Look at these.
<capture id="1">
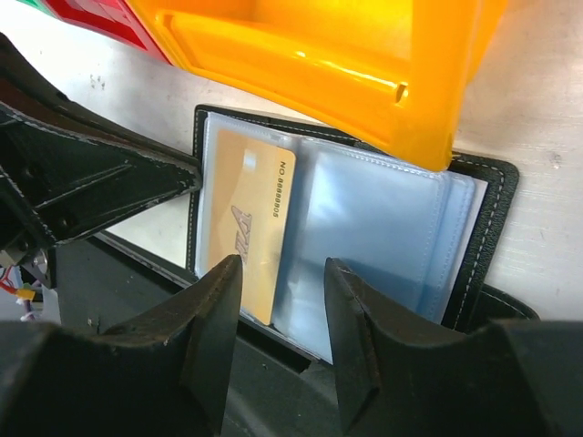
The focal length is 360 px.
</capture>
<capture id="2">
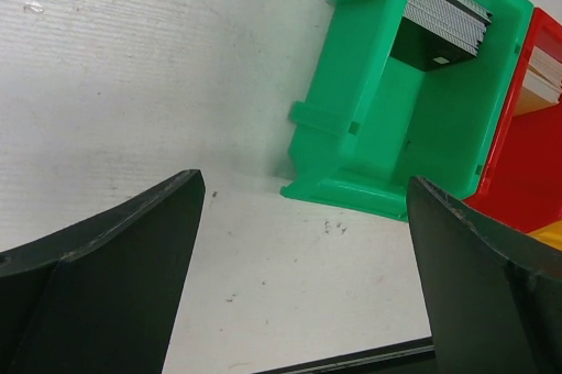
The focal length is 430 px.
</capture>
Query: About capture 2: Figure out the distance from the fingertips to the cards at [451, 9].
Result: About 20 cm
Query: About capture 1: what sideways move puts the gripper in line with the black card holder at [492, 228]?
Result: Right by 7 cm
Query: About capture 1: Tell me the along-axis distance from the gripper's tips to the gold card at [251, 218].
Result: About 3 cm
